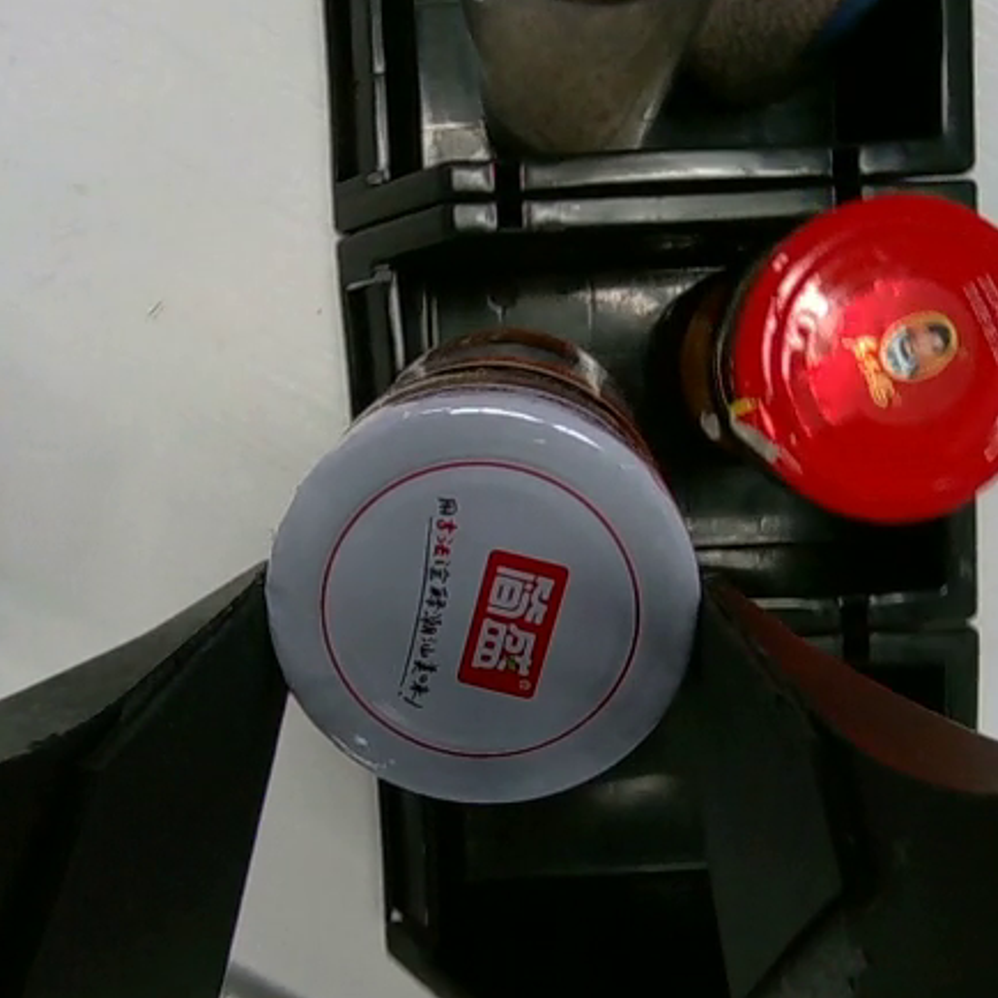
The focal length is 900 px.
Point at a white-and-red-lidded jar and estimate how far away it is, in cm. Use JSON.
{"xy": [486, 569], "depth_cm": 12.3}
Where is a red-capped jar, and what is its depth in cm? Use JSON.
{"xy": [879, 362], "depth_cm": 18.1}
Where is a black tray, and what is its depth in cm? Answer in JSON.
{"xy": [888, 109], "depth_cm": 25.2}
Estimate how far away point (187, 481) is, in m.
0.324
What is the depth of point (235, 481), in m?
0.323
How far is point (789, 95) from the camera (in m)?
0.302
